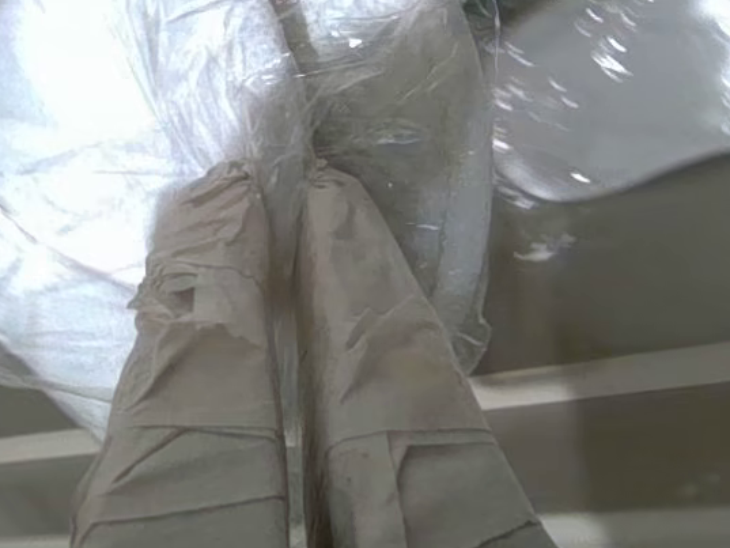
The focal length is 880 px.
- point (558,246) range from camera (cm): 40
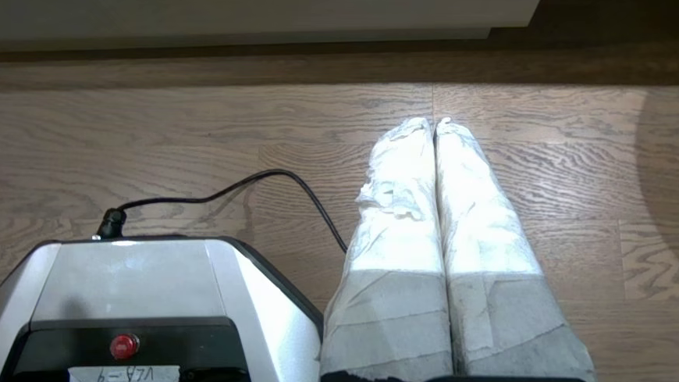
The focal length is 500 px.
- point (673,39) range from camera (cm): 81
